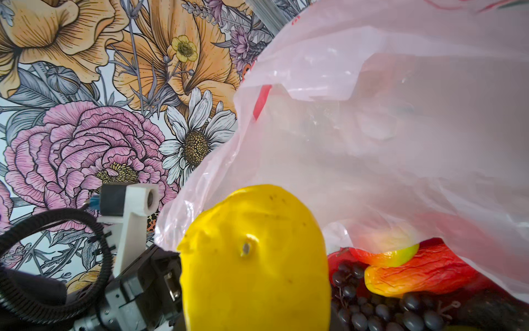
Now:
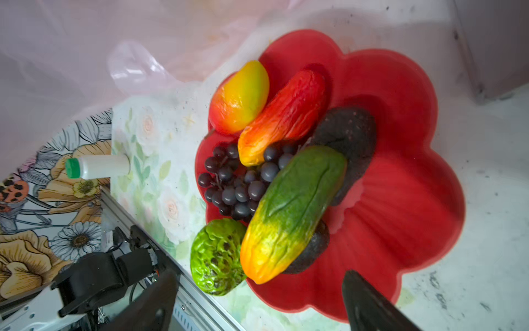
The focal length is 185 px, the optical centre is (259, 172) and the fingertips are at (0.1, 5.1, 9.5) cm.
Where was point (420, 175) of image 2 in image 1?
out of view
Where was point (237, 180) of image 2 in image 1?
[366, 306]
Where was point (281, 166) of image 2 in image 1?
[427, 322]
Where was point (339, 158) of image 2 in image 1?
out of view
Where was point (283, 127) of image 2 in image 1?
[429, 283]
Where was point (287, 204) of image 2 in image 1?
out of view
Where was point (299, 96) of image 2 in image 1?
[453, 267]
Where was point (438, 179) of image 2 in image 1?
out of view
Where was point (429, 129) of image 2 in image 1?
out of view
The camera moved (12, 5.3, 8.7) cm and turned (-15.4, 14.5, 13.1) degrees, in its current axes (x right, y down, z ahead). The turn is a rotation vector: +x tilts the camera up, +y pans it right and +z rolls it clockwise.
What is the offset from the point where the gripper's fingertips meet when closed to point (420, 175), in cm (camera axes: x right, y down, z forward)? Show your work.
Same point in image 1: out of view, so can't triangulate
Estimated depth ≈ 14.0 cm
Right of the camera = (x - centre x) * depth / focal length = (420 - 259) * 14.0 / 185 = 12.2 cm
Down from the camera = (y - centre y) * depth / focal length = (175 - 172) * 14.0 / 185 = 0.2 cm
Offset = (right, down, depth) - fingertips = (12.2, 0.2, 14.0) - (0.1, 5.1, 9.5) = (12.1, -4.9, 4.5) cm
Would the fingertips close on that exact spot? no
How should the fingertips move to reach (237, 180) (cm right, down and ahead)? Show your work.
Same point in image 1: (366, 306)
Lens distortion: small
Corrected for the turn = (366, 306) rotated by (15.4, -14.5, -13.1) degrees = (318, 216)
Shift in x = 318 - 237 = 81 px
Pixels from centre = 318 - 259 = 59 px
Depth = (focal length * move right - pixels from centre * move ahead) / shift = (185 * 12 - 59 * 8.7) / 81 = (2220 - 513.3) / 81 = 1706.7 / 81 = 21.1 cm
Right of the camera = (x - centre x) * depth / focal length = (237 - 259) * 21.1 / 185 = -2.5 cm
Down from the camera = (y - centre y) * depth / focal length = (180 - 172) * 21.1 / 185 = 0.9 cm
Offset = (right, down, depth) - fingertips = (-2.5, 0.9, 21.1) - (0.1, 5.1, 9.5) = (-2.6, -4.2, 11.6) cm
Would the fingertips close on that exact spot? no
